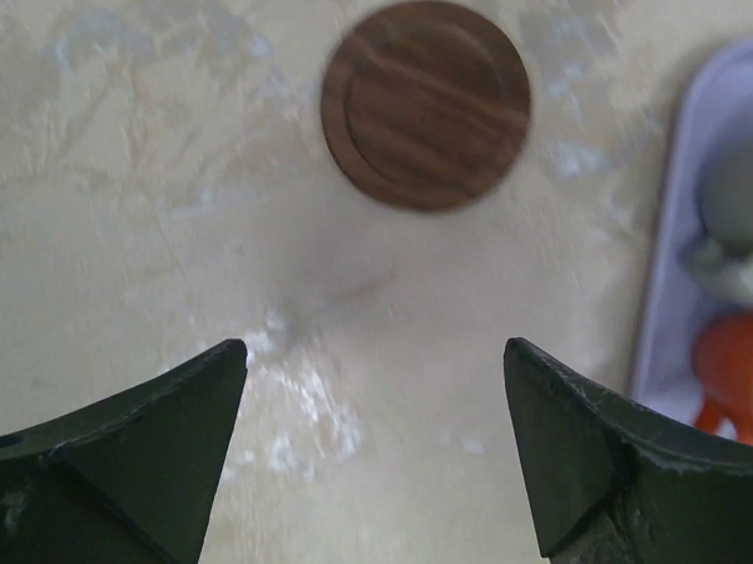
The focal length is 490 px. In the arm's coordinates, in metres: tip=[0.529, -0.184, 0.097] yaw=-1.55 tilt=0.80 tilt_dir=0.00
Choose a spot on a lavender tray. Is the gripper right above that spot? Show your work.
Lavender tray: pixel (741, 94)
Going straight down, the gripper lands at: (377, 318)
Gap right in the picture: about 0.163 m
Gap up in the picture: about 0.101 m
Picture right, in the arm's axes = (cos(yaw), sin(yaw)) = (cos(-1.55), sin(-1.55)) = (0.021, -1.000)
Picture up, in the arm's axes = (-sin(yaw), cos(yaw)) = (1.000, 0.021)
Move = gap right * picture right + gap up * picture up = 0.163 * (0.021, -1.000) + 0.101 * (1.000, 0.021) = (0.104, -0.161) m
New position = tip + move = (0.529, -0.184) + (0.104, -0.161) = (0.633, -0.345) m
Length of the move = sqrt(0.104^2 + (-0.161)^2) = 0.192 m
Lined up (within 0.02 m)? 0.192 >= 0.02, so no
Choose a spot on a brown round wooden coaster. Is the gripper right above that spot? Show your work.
Brown round wooden coaster: pixel (426, 93)
Going straight down, the gripper lands at: (377, 318)
Gap right in the picture: about 0.021 m
Gap up in the picture: about 0.098 m
Picture right, in the arm's axes = (cos(yaw), sin(yaw)) = (cos(-1.55), sin(-1.55)) = (0.021, -1.000)
Picture up, in the arm's axes = (-sin(yaw), cos(yaw)) = (1.000, 0.021)
Move = gap right * picture right + gap up * picture up = 0.021 * (0.021, -1.000) + 0.098 * (1.000, 0.021) = (0.098, -0.019) m
New position = tip + move = (0.529, -0.184) + (0.098, -0.019) = (0.627, -0.203) m
Length of the move = sqrt(0.098^2 + (-0.019)^2) = 0.100 m
Lined up (within 0.02 m)? 0.100 >= 0.02, so no
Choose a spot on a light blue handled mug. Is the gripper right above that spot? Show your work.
Light blue handled mug: pixel (743, 262)
Going straight down, the gripper lands at: (377, 318)
Gap right in the picture: about 0.138 m
Gap up in the picture: about 0.026 m
Picture right, in the arm's axes = (cos(yaw), sin(yaw)) = (cos(-1.55), sin(-1.55)) = (0.021, -1.000)
Picture up, in the arm's axes = (-sin(yaw), cos(yaw)) = (1.000, 0.021)
Move = gap right * picture right + gap up * picture up = 0.138 * (0.021, -1.000) + 0.026 * (1.000, 0.021) = (0.029, -0.137) m
New position = tip + move = (0.529, -0.184) + (0.029, -0.137) = (0.558, -0.321) m
Length of the move = sqrt(0.029^2 + (-0.137)^2) = 0.140 m
Lined up (within 0.02 m)? 0.140 >= 0.02, so no
